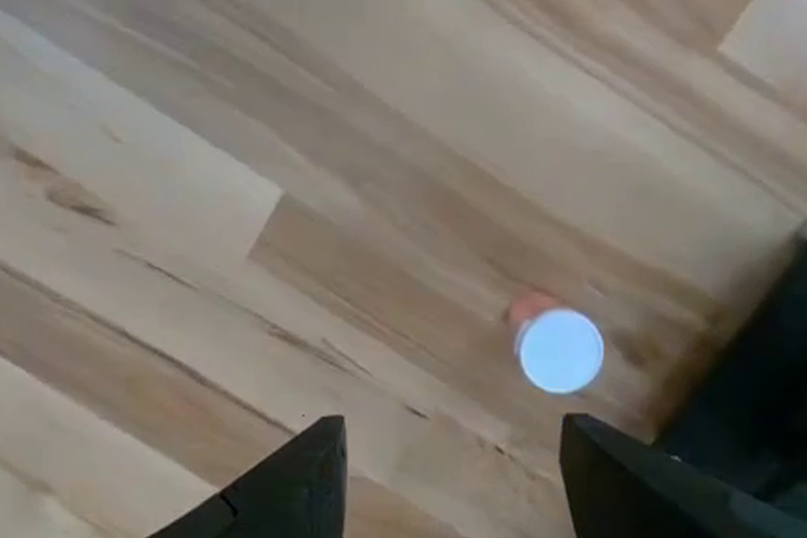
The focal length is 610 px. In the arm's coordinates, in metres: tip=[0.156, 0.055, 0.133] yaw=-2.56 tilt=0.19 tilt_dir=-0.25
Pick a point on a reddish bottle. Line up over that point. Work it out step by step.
Reddish bottle: at (557, 348)
Spot straight below the gripper: (477, 301)
Gap right in the picture ≈ 0.027 m
Gap up in the picture ≈ -0.005 m
Picture right, in the arm's axes = (cos(yaw), sin(yaw)) = (cos(-2.56), sin(-2.56)) = (-0.836, -0.549)
Picture up, in the arm's axes = (-sin(yaw), cos(yaw)) = (0.549, -0.836)
Move = gap right · picture right + gap up · picture up = 0.027 · (-0.836, -0.549) + (-0.005) · (0.549, -0.836) = (-0.025, -0.011) m
Goal = tip + move = (0.156, 0.055) + (-0.025, -0.011) = (0.131, 0.044) m
Length of the move = √((-0.025)² + (-0.011)²) = 0.027 m
Lined up already (within 0.02 m)? 0.027 ≥ 0.02, so no
